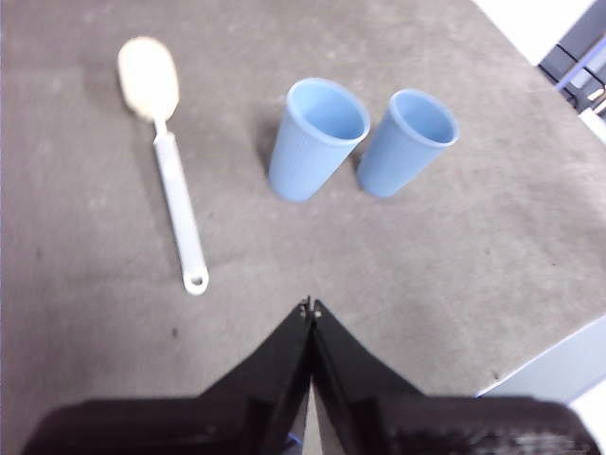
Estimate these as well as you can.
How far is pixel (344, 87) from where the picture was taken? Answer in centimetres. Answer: 64.0 cm
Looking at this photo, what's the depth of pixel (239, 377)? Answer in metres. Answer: 0.086 m
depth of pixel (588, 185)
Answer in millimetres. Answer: 748 mm
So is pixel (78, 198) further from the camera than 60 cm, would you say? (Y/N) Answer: N
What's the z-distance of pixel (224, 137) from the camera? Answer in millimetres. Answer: 489 mm
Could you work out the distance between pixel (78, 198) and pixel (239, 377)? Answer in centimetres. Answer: 35.5 cm
